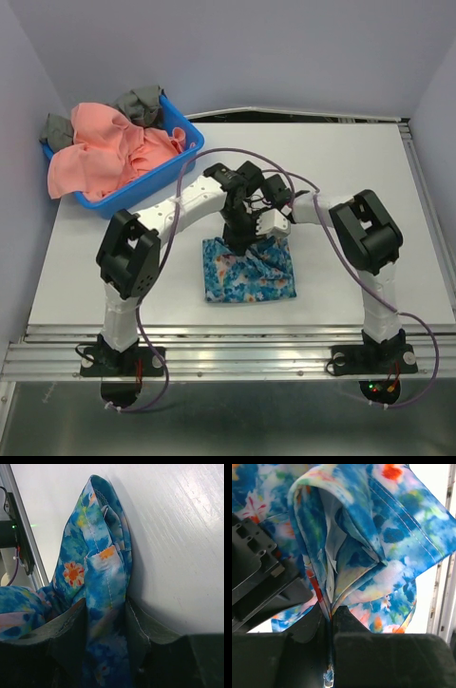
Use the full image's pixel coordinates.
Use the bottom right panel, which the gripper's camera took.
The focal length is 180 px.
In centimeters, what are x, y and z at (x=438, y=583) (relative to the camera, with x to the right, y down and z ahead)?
(15.1, 1.2, 29.5)

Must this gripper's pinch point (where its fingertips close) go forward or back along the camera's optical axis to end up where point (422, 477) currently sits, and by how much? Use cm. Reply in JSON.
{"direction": "forward", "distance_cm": 5.8}

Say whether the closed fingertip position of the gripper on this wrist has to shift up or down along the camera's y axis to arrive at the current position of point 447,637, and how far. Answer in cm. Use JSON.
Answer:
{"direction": "down", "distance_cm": 9.8}

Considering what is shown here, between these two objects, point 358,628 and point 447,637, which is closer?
point 358,628

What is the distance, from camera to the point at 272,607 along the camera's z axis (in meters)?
0.160

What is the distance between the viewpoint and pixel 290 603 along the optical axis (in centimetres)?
17.3

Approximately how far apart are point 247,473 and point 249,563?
0.307 feet

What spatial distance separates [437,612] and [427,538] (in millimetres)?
249

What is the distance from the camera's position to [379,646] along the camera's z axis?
0.106 feet

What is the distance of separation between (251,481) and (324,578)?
0.401ft

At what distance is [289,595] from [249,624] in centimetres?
4.1

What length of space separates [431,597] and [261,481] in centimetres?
28.5

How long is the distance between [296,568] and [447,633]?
32.6 centimetres

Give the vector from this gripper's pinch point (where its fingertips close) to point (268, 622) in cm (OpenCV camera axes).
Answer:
(-9.4, 4.5, 9.6)

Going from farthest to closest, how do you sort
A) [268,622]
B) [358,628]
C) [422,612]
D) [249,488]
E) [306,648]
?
[422,612], [268,622], [249,488], [358,628], [306,648]

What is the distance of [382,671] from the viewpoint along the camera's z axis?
0.030 metres

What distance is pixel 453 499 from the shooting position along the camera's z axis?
0.751 ft

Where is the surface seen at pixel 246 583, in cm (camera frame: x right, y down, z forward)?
(-6.3, 0.5, 11.5)

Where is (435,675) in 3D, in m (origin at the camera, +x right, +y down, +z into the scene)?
(0.015, 0.016, 0.030)

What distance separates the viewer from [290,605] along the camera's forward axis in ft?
0.573

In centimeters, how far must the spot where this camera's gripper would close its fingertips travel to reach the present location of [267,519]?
9.6

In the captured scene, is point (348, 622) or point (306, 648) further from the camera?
point (348, 622)

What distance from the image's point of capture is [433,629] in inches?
13.39

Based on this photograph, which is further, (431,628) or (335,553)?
(431,628)

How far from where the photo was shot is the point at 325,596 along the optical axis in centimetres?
10.8

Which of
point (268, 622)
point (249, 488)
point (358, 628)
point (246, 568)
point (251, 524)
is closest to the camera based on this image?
point (358, 628)

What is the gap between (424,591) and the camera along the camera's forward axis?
0.913ft
